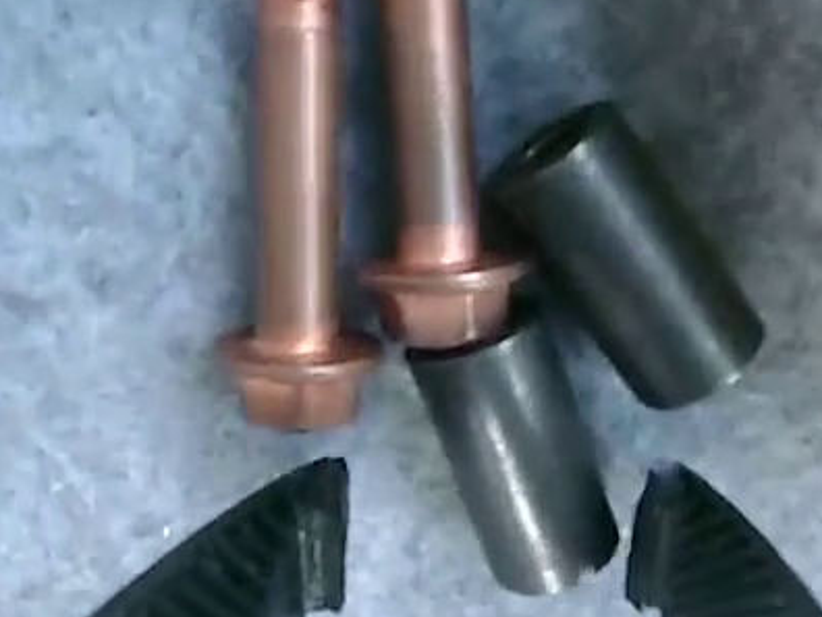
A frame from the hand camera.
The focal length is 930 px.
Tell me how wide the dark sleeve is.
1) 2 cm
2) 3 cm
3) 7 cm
1) 2 cm

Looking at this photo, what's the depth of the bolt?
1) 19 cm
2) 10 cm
2) 10 cm

